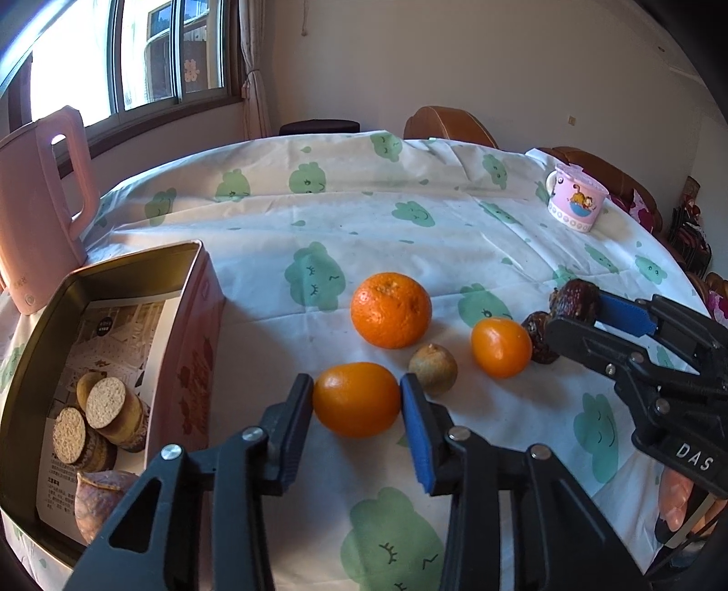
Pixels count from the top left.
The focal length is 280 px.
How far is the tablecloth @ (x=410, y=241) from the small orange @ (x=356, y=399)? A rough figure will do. 17 cm.
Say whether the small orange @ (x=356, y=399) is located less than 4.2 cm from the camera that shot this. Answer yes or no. No.
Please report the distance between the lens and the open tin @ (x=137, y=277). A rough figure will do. 16 cm.
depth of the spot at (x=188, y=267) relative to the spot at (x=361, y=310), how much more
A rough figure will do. 2 cm.
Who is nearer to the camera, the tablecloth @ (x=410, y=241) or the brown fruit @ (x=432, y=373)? The brown fruit.
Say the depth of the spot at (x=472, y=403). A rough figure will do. 14 cm.
